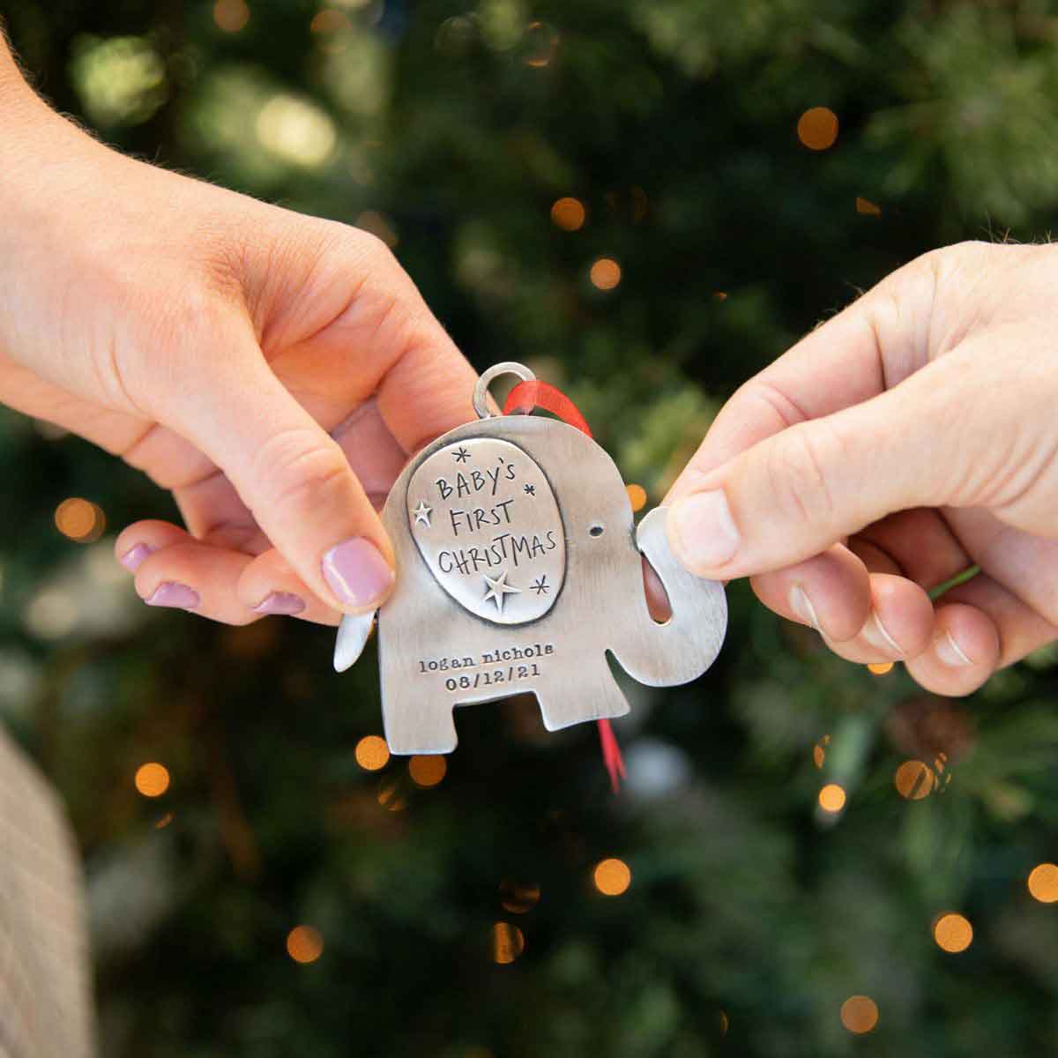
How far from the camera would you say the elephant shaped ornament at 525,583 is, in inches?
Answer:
12.9 inches
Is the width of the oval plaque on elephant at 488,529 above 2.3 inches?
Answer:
no
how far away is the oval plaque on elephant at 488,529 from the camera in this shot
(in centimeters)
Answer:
32.7 centimeters
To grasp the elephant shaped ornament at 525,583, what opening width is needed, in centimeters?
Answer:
7.6 centimeters
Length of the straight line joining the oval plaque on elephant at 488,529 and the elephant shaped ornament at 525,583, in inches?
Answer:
0.5 inches
